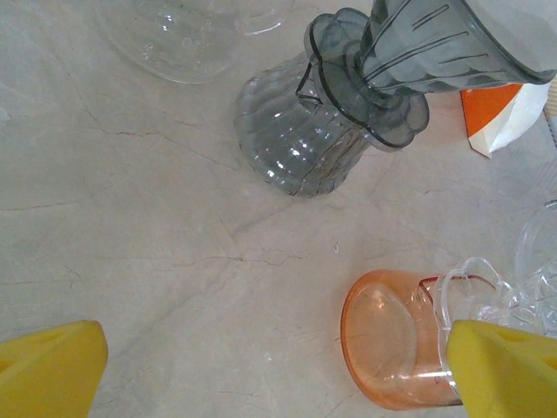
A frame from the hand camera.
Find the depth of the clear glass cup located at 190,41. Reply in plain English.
Estimated at 0.268 metres.
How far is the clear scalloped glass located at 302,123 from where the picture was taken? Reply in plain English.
The camera is 0.215 metres from the clear scalloped glass located at 302,123.
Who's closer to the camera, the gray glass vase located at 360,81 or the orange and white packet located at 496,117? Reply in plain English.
The gray glass vase is closer.
